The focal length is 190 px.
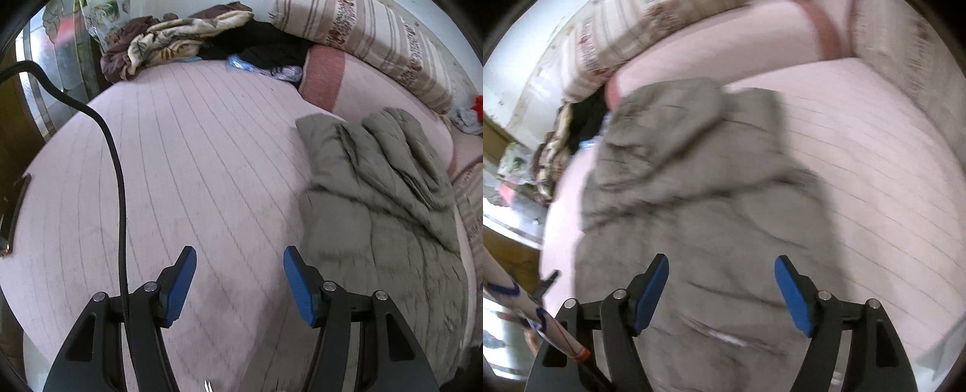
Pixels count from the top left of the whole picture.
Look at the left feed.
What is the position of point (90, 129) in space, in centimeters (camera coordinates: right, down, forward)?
(-29.2, -14.2, 25.3)

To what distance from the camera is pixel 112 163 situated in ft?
0.71

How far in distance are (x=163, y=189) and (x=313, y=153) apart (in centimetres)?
21.5

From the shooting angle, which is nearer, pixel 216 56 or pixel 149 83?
pixel 149 83

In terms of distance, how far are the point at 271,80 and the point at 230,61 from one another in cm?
14.3

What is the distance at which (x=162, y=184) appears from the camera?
0.21 m

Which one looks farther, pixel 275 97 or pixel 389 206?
pixel 275 97

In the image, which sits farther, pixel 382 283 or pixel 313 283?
pixel 382 283

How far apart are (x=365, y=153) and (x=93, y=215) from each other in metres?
0.38

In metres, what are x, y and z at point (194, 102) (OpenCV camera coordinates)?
(-0.092, -0.199, 0.326)

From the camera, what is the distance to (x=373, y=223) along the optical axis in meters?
0.20

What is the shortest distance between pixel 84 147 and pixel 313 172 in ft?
1.25

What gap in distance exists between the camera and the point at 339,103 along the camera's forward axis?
0.43 metres

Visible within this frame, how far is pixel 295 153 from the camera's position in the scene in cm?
28.7

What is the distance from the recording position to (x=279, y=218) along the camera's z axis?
0.695 feet

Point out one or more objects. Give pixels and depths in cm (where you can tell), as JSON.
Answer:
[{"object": "pink striped bed sheet", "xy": [187, 157], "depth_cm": 24.1}, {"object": "pink blanket", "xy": [326, 78], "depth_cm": 40.7}, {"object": "grey quilted jacket", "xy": [383, 193], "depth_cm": 20.3}, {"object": "black cable", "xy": [120, 180]}, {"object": "striped pillow", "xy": [378, 36]}]

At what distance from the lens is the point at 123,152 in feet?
0.76

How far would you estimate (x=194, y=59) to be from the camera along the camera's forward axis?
17.61 inches
